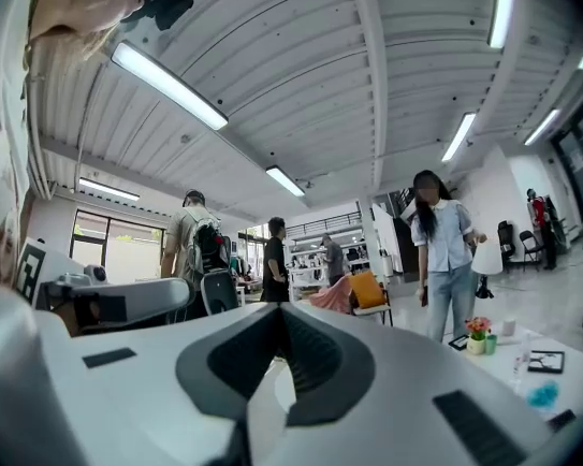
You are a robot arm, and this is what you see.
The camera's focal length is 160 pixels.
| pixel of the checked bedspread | Can't see any checked bedspread |
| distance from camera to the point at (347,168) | 2.98 m |
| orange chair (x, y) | (367,291) |
